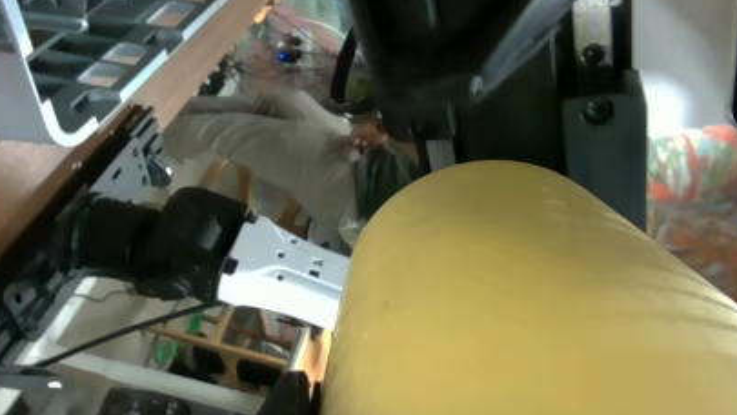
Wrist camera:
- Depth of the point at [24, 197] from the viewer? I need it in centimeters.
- 44.7 cm
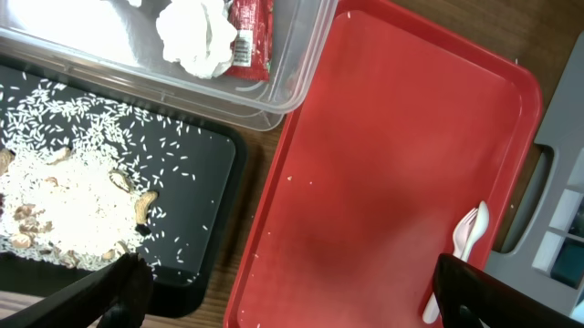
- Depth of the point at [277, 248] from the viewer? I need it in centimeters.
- 32.6 cm
